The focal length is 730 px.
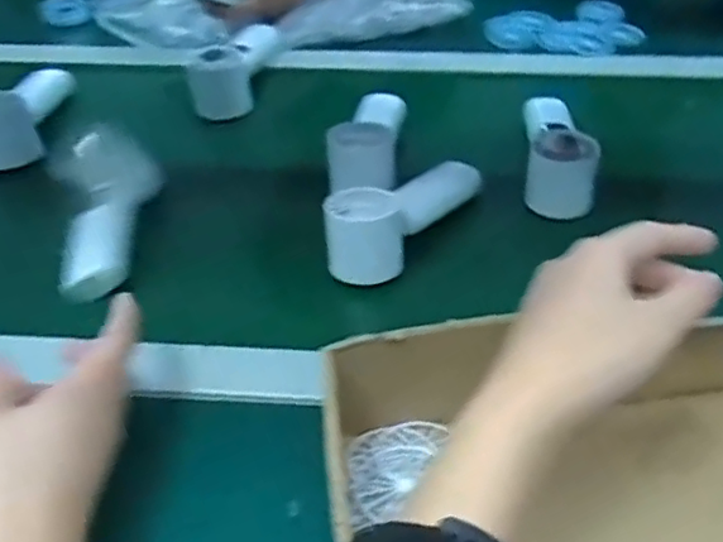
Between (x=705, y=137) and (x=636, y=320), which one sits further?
(x=705, y=137)

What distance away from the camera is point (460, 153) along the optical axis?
4.032 feet

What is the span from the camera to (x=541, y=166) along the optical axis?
0.58 m

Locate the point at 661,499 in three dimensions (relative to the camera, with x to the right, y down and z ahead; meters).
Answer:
(0.164, 0.125, 0.389)

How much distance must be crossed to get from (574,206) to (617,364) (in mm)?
312

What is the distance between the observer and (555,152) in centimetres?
57.5

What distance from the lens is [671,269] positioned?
36.1cm

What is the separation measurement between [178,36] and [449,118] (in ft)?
1.63

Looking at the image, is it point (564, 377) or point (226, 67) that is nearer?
point (564, 377)

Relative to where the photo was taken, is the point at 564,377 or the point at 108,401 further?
the point at 108,401

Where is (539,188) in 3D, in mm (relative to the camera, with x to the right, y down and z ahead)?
(145, -67, 585)

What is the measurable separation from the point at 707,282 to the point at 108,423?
1.003 ft

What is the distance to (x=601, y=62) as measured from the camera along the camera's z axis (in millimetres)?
767

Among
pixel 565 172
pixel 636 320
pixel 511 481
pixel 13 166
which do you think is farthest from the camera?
pixel 13 166

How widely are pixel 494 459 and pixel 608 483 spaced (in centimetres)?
15.5

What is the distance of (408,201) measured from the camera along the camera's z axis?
55.0 cm

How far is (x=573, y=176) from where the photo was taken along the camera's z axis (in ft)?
1.90

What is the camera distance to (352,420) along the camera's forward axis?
1.434 feet

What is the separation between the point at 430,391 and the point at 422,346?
0.03m

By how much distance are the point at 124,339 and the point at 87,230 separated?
15.4cm

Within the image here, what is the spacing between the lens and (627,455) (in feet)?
1.31

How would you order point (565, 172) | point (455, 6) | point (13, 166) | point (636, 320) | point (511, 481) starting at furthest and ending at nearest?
point (455, 6), point (13, 166), point (565, 172), point (636, 320), point (511, 481)

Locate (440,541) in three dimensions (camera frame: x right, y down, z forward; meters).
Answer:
(0.027, 0.092, 0.246)
